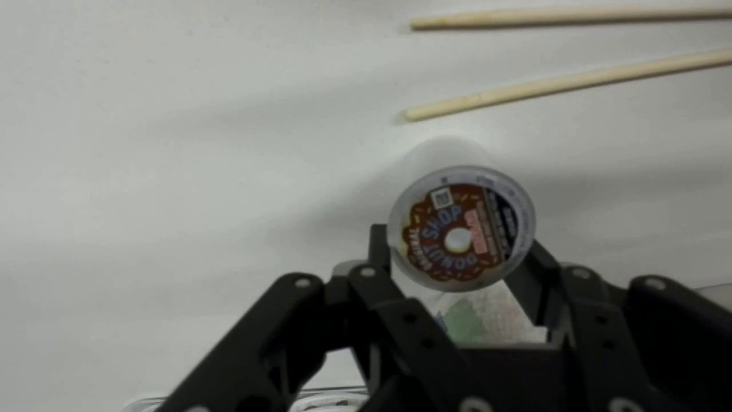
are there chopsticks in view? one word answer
Yes
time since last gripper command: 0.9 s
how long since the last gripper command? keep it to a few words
0.9 s
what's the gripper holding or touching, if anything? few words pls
A Donut Shop coffee pod
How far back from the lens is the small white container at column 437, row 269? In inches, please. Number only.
5.7
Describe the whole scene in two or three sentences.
A black gripper reaches in from the bottom of the frame and holds a coffee pod with a donut design on its lid over a white surface. Two light wooden sticks, which look like chopsticks, lie at the upper right. Some partly hidden items, including something with a green patch, are visible near the bottom behind the gripper.
